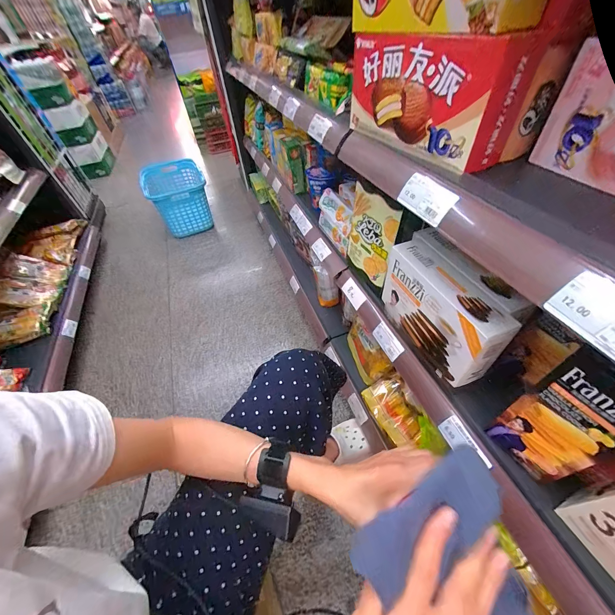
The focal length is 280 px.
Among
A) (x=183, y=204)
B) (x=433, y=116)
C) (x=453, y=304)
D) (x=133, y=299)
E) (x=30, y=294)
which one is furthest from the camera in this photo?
(x=183, y=204)

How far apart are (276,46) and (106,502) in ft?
4.176

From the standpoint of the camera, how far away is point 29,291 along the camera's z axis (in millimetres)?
1011

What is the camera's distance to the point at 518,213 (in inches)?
14.02

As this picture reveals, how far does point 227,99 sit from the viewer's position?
4.301 ft

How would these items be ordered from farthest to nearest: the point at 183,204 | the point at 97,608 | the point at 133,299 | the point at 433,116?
the point at 183,204 > the point at 133,299 > the point at 433,116 > the point at 97,608

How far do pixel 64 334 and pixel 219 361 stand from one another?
21.61 inches

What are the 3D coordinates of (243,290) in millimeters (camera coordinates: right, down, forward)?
(-286, -75, 1247)

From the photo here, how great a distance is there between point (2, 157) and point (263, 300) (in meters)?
1.126

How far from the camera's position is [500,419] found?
377mm

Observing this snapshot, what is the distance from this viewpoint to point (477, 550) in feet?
0.670

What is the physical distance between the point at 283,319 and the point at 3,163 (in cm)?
122.8

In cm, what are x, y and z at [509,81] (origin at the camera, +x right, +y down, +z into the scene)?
(19.0, -21.3, 26.3)

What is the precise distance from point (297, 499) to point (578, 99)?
84.7 cm

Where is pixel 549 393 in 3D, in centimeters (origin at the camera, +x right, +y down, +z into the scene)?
(26.7, 9.5, 30.8)

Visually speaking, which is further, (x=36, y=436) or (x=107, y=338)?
(x=107, y=338)

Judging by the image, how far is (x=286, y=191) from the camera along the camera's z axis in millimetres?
1084

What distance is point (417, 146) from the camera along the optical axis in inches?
14.23

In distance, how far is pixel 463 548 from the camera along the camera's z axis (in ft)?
0.673

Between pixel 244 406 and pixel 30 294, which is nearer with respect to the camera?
pixel 244 406

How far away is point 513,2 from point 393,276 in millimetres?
334

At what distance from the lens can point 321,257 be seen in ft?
2.450

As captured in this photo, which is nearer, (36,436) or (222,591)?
(36,436)
